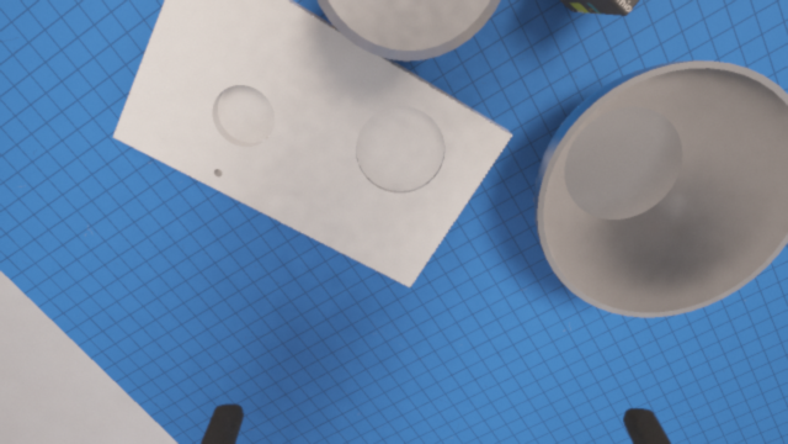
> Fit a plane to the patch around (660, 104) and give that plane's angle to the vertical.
roughly 40 deg
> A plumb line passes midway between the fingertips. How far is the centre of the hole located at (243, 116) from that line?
roughly 9.5 cm
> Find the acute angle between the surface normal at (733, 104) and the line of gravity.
roughly 65 deg
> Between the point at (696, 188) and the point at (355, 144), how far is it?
roughly 20.5 cm
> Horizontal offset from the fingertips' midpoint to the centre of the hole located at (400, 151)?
roughly 0.5 cm
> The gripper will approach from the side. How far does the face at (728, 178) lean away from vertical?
roughly 31 deg
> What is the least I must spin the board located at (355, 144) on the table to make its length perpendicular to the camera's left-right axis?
roughly 59 deg
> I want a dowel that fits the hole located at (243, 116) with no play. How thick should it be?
roughly 3.5 cm
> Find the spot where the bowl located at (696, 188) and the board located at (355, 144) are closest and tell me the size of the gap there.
roughly 2.3 cm
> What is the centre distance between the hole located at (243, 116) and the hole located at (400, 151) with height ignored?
roughly 9.1 cm
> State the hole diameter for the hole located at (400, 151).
roughly 5.2 cm
